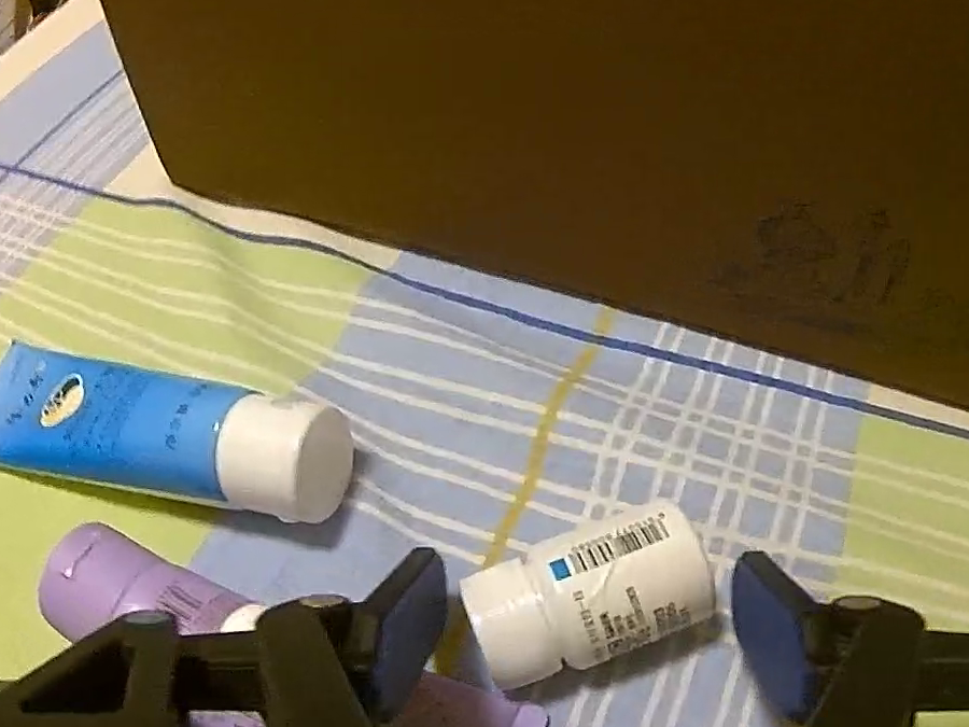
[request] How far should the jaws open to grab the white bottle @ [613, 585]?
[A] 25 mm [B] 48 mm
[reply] A
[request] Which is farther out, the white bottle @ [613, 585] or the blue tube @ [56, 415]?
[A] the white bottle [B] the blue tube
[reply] B
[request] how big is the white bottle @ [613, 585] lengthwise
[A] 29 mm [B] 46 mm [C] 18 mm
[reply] B
